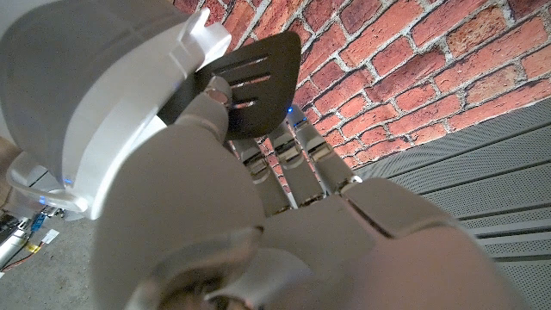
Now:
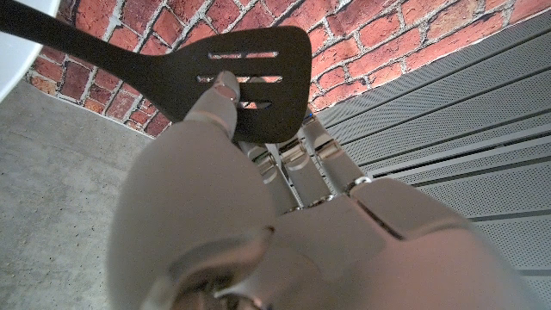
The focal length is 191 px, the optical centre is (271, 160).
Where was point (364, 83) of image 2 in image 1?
[407, 141]
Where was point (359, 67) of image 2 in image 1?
[399, 127]
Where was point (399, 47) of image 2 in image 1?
[438, 110]
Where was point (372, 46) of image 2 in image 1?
[410, 109]
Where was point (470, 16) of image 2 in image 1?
[512, 84]
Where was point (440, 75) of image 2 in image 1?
[517, 133]
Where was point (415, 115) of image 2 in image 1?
[487, 176]
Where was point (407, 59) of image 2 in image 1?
[450, 120]
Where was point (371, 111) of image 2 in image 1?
[429, 168]
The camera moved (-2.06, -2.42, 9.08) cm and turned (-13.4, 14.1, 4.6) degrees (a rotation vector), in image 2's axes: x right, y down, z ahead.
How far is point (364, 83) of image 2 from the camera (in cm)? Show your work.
In image 1: (407, 141)
Lens distortion: small, but non-square pixels can throw off triangulation
Depth by eye ≈ 62.9 cm
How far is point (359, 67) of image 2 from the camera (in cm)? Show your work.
In image 1: (399, 127)
Lens distortion: small, but non-square pixels can throw off triangulation
Depth by eye ≈ 58.0 cm
